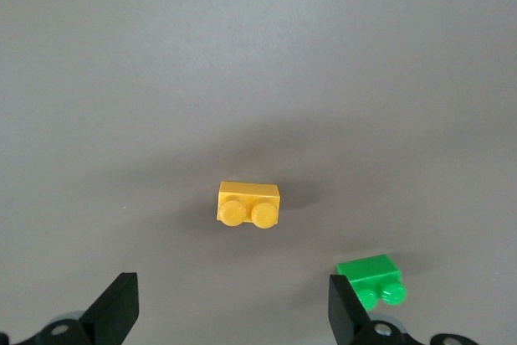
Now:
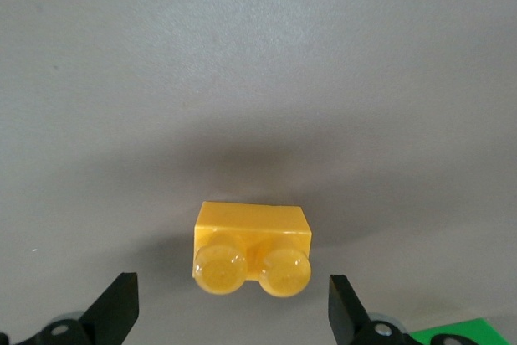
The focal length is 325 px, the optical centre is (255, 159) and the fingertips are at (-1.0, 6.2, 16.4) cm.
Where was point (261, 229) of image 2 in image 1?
[253, 195]
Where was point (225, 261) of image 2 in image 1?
[235, 209]
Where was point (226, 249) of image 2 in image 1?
[235, 203]
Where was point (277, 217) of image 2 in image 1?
[262, 189]
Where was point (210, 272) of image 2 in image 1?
[227, 215]
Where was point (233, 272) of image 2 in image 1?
[239, 214]
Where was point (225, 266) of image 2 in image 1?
[235, 212]
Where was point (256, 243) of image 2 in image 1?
[251, 201]
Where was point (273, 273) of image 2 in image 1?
[259, 215]
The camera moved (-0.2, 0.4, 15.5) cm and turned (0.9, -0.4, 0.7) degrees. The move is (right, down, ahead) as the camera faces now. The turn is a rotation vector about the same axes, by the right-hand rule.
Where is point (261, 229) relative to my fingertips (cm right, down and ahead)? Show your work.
Match in image 1: (253, 195)
Lens distortion: small
Corrected for the turn = (253, 195) rotated by (-0.9, 0.4, -0.7) degrees = (256, 200)
Shift in y = 200 - 229 = -29 px
Pixels from centre = 200 - 159 = 41 px
Depth = (focal length * move down - pixels from centre * move ahead) / shift = (325 * 0.4 - 41 * 15.5) / (-29) = (130 - 635.5) / (-29) = -505.5 / (-29) = 17.4 cm
Right of the camera = (x - centre x) * depth / focal length = (261 - 255) * 17.4 / 325 = 0.3 cm
Down from the camera = (y - centre y) * depth / focal length = (229 - 159) * 17.4 / 325 = 3.7 cm
Offset = (right, down, depth) - fingertips = (0.3, 3.7, 17.4) - (-1.0, 6.2, 16.4) = (1.3, -2.5, 1.0) cm
Would the fingertips close on that exact spot? no
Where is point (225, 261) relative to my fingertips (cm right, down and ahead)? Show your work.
Match in image 1: (235, 209)
Lens distortion: small
Corrected for the turn = (235, 209) rotated by (-0.9, 0.4, -0.7) degrees = (238, 214)
Shift in y = 214 - 261 = -47 px
Pixels from centre = 214 - 159 = 55 px
Depth = (focal length * move down - pixels from centre * move ahead) / shift = (325 * 0.4 - 55 * 15.5) / (-47) = (130 - 852.5) / (-47) = -722.5 / (-47) = 15.4 cm
Right of the camera = (x - centre x) * depth / focal length = (225 - 255) * 15.4 / 325 = -1.4 cm
Down from the camera = (y - centre y) * depth / focal length = (261 - 159) * 15.4 / 325 = 4.8 cm
Offset = (right, down, depth) - fingertips = (-1.4, 4.8, 15.4) - (-1.0, 6.2, 16.4) = (-0.4, -1.4, -1.0) cm
Would the fingertips close on that exact spot? maybe
